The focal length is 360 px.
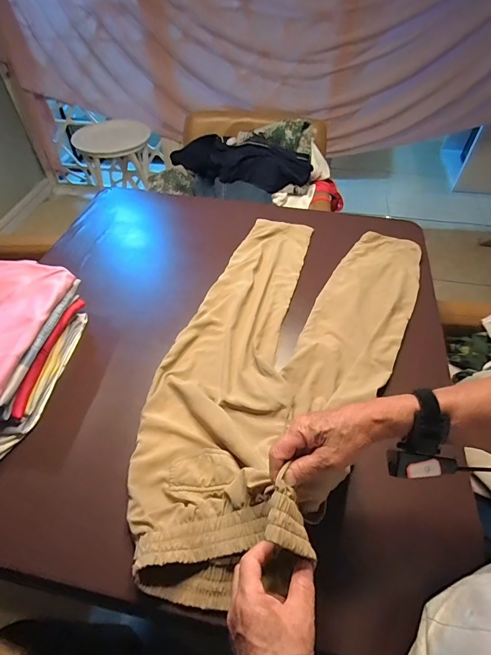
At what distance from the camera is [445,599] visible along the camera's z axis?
0.384m

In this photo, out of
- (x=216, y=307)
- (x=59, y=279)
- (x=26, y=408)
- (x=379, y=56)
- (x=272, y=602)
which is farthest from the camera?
(x=379, y=56)

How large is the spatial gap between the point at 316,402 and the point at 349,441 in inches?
10.29

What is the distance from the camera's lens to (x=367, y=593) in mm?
509

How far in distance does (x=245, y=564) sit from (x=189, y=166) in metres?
1.422

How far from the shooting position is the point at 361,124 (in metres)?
2.084

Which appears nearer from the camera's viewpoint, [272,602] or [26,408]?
[272,602]

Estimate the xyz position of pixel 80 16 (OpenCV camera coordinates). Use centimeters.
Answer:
(-86.1, -161.7, 185.3)

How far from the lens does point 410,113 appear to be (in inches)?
78.93

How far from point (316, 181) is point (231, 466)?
1.232 meters

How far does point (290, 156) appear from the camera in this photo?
51.15 inches

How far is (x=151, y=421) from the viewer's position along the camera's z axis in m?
0.618

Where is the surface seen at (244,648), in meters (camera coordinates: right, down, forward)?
(-0.001, 0.299, 0.332)

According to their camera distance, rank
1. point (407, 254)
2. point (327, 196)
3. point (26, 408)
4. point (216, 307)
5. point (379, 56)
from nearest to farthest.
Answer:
point (26, 408)
point (216, 307)
point (407, 254)
point (327, 196)
point (379, 56)

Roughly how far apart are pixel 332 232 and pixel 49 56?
80.55 inches

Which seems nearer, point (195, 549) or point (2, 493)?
point (195, 549)

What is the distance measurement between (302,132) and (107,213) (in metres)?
0.781

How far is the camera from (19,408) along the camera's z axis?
0.599m

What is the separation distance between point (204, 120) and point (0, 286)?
1.182 metres

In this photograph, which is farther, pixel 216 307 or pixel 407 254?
pixel 407 254

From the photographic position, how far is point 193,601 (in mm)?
466

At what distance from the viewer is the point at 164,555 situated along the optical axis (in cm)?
46.7

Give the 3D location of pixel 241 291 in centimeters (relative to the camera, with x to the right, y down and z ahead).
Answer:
(-0.9, -8.2, 81.3)
